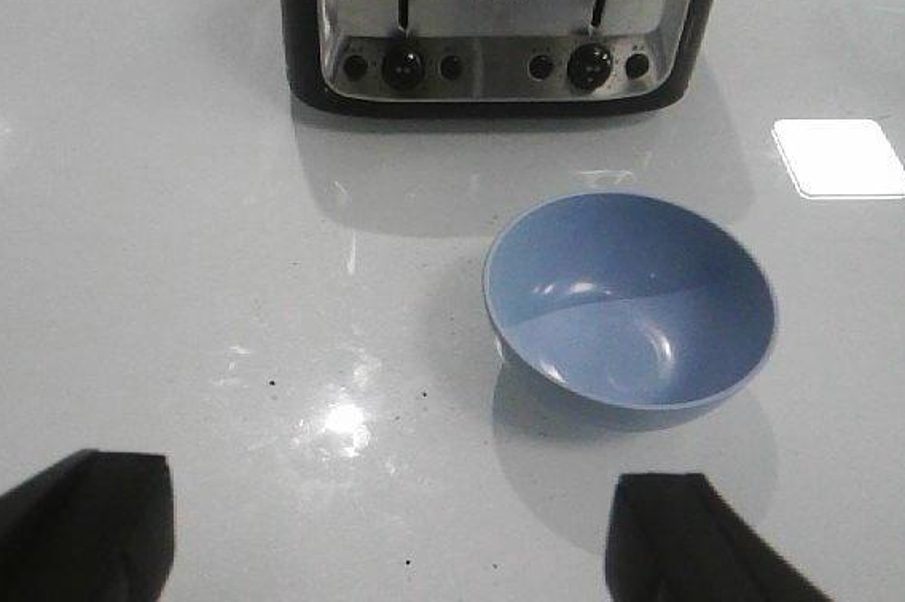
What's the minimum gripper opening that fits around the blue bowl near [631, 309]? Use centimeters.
Probably around 13.2 cm.
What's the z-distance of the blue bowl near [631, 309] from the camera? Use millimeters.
The blue bowl near [631, 309] sits about 423 mm away.
